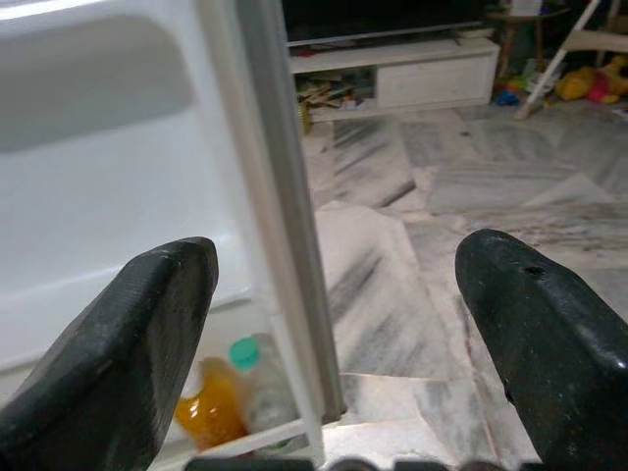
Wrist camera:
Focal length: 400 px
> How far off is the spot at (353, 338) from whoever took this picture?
100.2 cm from the camera.
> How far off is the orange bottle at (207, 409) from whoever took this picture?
40.5 cm from the camera.
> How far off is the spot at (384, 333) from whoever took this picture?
100.5 cm from the camera.
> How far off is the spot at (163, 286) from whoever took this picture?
6.9 cm from the camera.
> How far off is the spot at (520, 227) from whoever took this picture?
125.6 cm from the camera.
